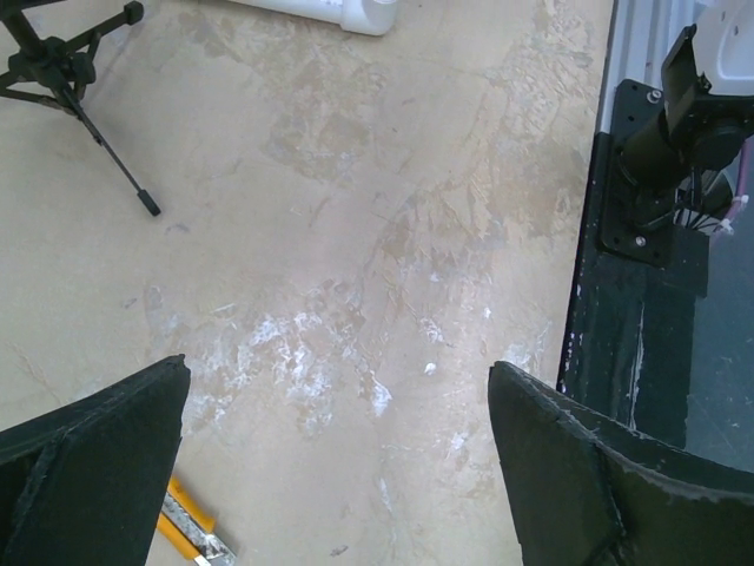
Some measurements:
fingertips—the stand at [51, 64] distance? Report lengths in cm.
~33.4 cm
